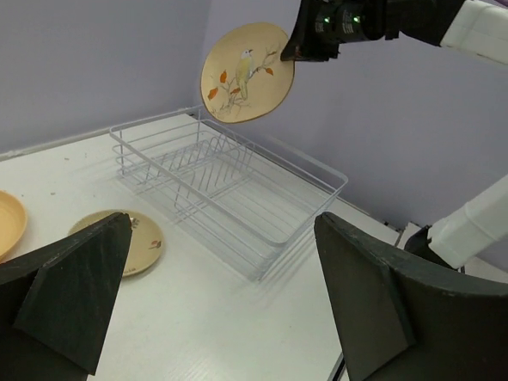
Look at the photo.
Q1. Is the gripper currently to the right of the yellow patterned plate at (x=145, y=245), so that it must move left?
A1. Yep

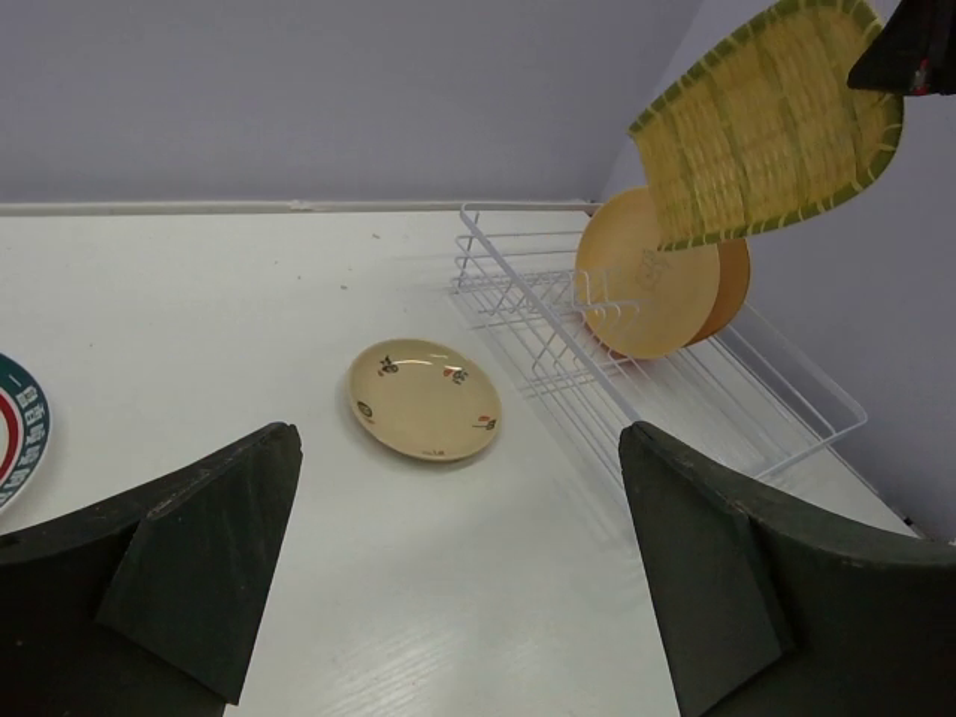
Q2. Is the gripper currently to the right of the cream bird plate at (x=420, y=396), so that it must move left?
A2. Yep

